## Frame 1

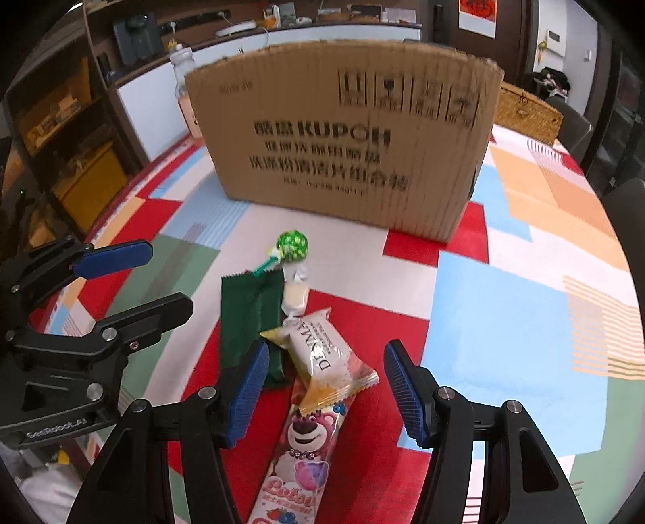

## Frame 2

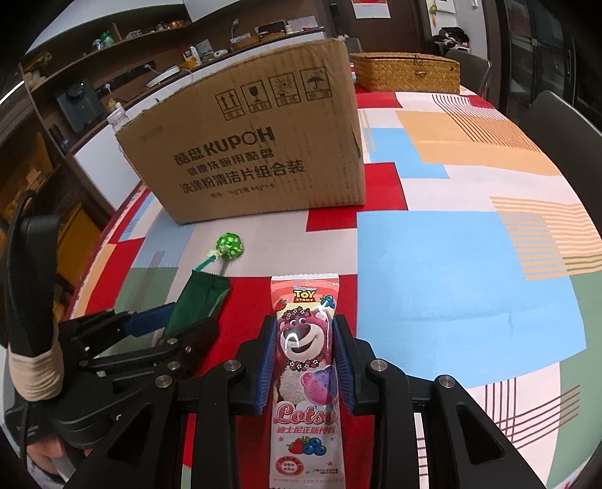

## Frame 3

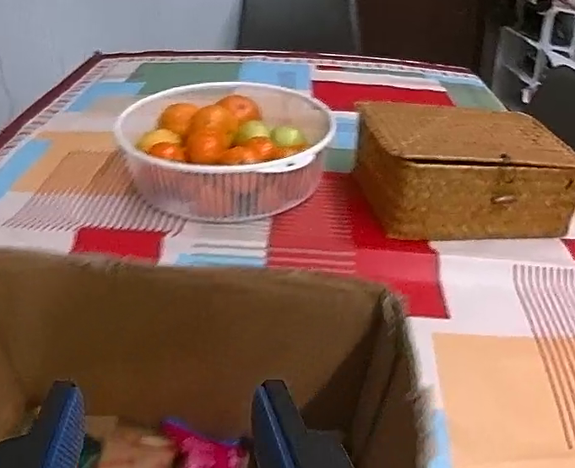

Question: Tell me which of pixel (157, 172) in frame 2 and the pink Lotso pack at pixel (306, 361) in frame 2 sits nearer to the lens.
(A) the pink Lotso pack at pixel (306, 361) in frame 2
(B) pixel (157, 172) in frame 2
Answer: (A) the pink Lotso pack at pixel (306, 361) in frame 2

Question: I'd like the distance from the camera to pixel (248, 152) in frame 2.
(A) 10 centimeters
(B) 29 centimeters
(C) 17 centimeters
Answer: (C) 17 centimeters

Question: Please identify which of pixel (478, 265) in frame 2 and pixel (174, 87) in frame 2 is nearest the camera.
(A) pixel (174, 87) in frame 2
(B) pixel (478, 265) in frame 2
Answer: (B) pixel (478, 265) in frame 2

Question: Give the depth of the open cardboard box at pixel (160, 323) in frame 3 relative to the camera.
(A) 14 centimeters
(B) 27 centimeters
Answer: (B) 27 centimeters

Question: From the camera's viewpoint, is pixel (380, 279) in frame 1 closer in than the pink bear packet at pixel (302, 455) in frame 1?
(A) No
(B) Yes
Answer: (A) No

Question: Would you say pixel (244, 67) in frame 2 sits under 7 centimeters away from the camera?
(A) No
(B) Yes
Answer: (A) No

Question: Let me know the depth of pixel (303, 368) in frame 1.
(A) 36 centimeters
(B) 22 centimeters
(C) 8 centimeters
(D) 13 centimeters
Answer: (D) 13 centimeters

